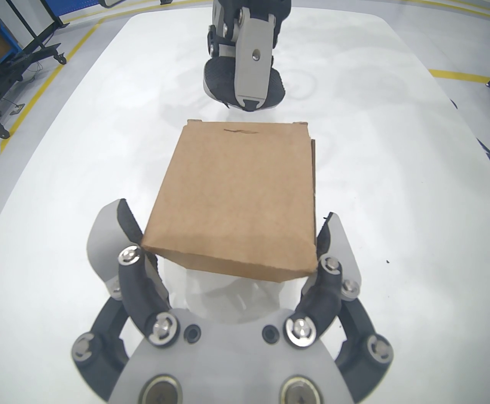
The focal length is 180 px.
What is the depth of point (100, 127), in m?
0.237
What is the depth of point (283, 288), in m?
0.145
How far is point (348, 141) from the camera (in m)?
0.210
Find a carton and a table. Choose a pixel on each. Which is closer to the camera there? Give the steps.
Carton: pixel (237, 184), depth ≈ 9.8 cm
Table: pixel (383, 172), depth ≈ 19.0 cm
Compare the depths: 9.8 < 19.0
Answer: carton
